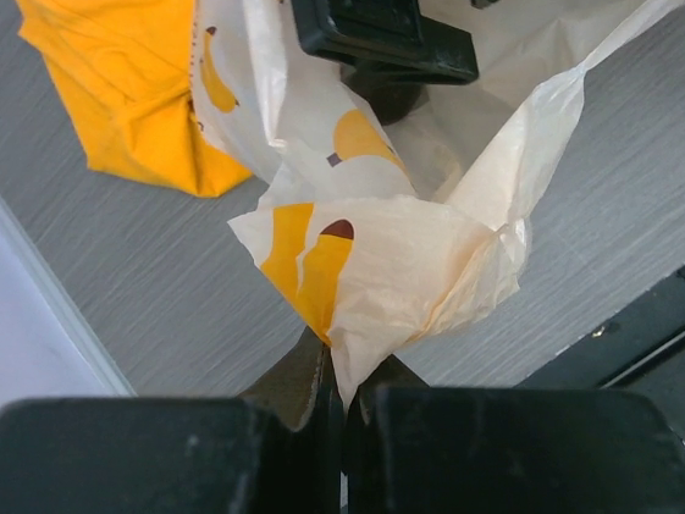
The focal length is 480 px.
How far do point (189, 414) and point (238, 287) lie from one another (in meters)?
0.374

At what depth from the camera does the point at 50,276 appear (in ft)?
1.525

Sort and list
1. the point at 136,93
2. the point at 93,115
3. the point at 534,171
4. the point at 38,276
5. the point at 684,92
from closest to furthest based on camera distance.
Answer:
the point at 534,171, the point at 684,92, the point at 136,93, the point at 93,115, the point at 38,276

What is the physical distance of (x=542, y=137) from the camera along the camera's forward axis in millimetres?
149

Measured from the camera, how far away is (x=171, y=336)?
423mm

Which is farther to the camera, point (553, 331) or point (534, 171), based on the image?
point (553, 331)

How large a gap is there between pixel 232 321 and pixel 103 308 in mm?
135

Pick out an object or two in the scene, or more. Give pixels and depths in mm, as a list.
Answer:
- plastic bag (382,266): 104 mm

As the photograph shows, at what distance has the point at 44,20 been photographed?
0.429 meters

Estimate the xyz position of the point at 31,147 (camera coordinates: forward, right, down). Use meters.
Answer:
(0.461, -0.299, -0.105)

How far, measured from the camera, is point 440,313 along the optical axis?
0.105m

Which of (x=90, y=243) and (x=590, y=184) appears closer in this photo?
(x=590, y=184)

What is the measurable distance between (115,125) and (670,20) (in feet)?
1.301

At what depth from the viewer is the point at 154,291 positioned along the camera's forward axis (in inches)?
16.77

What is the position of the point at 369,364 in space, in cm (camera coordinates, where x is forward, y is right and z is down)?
(9.5, 0.5, 2.1)

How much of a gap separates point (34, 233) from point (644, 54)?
1.738ft

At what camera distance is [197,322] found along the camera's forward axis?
41.4 cm

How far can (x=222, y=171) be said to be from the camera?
1.268 feet
